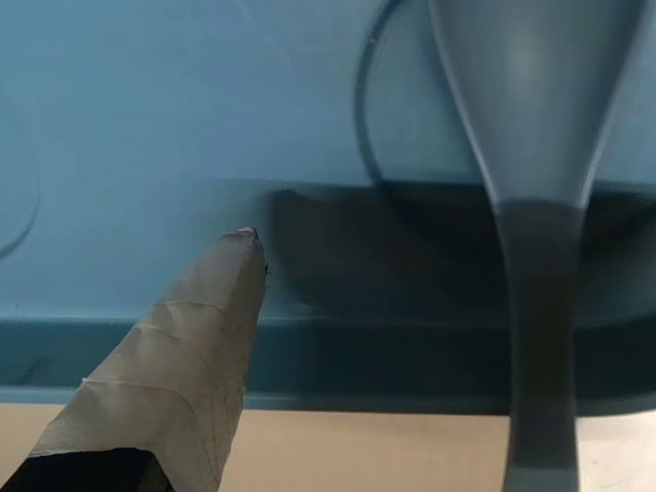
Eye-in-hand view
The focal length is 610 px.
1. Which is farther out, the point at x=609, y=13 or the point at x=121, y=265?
point at x=121, y=265
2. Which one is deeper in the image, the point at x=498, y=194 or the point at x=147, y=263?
point at x=147, y=263
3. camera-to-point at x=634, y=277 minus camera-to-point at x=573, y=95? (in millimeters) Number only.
29
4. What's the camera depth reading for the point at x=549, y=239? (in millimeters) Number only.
110
